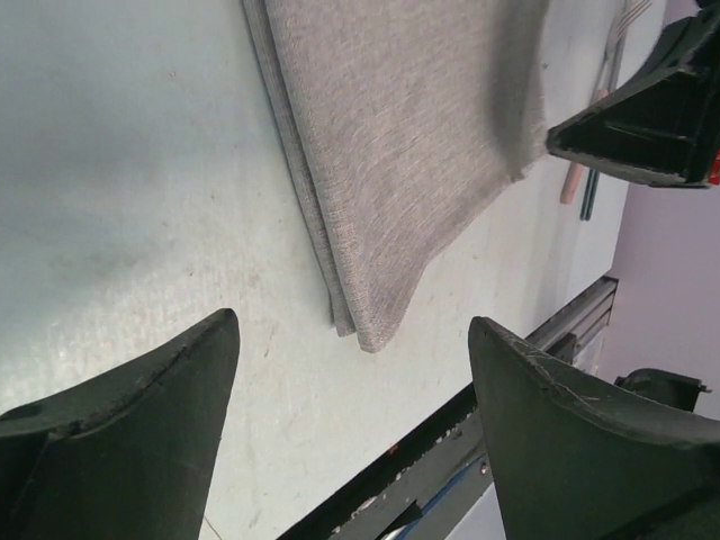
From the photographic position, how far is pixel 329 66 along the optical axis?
0.649 ft

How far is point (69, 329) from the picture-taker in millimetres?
149

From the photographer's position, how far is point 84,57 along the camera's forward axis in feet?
0.442

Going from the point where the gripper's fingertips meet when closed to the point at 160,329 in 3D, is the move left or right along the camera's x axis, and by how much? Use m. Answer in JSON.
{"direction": "left", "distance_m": 0.069}

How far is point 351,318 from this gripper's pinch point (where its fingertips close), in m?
0.081

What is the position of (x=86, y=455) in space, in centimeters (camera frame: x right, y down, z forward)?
(-3.8, 2.6, 6.7)

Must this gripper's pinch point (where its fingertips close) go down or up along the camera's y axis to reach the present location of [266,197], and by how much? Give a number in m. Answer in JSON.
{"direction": "up", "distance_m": 0.048}

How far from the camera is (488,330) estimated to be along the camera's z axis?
0.131 m

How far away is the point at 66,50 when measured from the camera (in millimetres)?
131

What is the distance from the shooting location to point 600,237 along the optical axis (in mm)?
624

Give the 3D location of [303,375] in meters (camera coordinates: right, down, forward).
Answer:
(-0.028, 0.052, 0.239)

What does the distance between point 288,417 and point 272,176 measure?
11.9 cm

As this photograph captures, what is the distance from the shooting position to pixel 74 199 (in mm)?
141

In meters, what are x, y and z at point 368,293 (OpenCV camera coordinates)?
(0.004, 0.011, 0.236)

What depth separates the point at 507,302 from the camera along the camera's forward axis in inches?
16.90

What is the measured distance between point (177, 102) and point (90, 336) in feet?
0.265

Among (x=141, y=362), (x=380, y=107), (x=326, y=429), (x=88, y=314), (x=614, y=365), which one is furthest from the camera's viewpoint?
(x=614, y=365)

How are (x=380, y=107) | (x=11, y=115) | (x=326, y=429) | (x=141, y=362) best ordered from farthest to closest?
(x=326, y=429) > (x=380, y=107) > (x=11, y=115) > (x=141, y=362)

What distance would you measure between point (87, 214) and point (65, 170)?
0.55 inches

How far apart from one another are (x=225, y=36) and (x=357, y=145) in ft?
0.251

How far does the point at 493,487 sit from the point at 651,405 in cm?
47.2

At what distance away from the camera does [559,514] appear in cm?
8.4

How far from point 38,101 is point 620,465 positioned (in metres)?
0.155

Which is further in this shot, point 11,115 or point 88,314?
point 88,314

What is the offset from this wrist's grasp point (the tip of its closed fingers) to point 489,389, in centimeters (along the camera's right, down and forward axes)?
(3.7, 1.3, -2.2)

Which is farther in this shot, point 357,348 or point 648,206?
point 648,206

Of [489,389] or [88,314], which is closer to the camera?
[489,389]
